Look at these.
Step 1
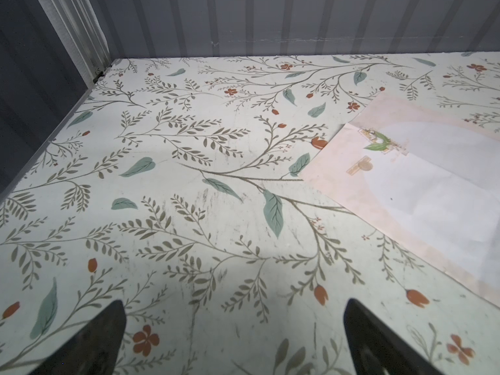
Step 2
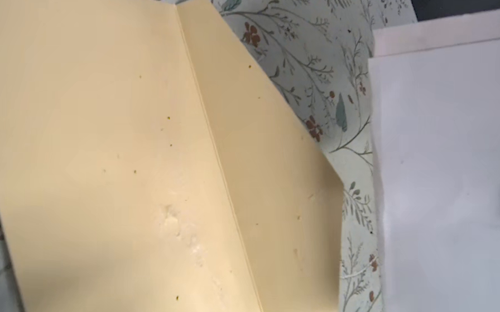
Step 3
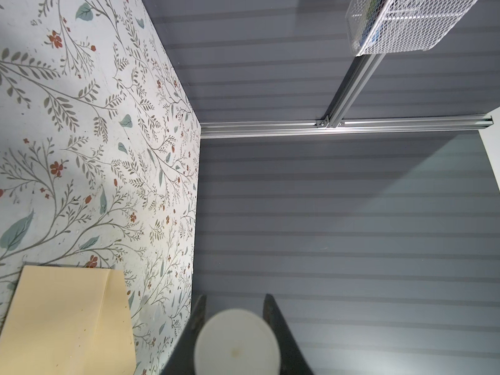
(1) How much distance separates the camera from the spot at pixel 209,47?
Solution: 46.8 centimetres
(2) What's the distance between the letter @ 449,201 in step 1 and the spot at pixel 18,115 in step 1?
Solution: 45.7 centimetres
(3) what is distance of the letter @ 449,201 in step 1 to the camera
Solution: 18.4 centimetres
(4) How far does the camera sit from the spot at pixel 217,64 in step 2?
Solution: 19.9 centimetres
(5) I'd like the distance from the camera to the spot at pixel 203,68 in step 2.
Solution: 20.0 centimetres
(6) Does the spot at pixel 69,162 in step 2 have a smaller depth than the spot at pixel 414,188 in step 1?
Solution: Yes
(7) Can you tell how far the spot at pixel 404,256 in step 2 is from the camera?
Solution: 16.5 centimetres
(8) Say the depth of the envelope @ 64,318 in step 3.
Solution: 18.9 centimetres
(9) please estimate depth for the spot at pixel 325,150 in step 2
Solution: 28.6 centimetres
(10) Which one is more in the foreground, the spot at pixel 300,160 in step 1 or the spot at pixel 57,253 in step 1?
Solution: The spot at pixel 57,253 in step 1
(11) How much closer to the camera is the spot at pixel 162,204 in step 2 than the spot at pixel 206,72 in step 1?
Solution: 14.6 centimetres
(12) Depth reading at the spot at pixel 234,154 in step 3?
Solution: 74.7 centimetres
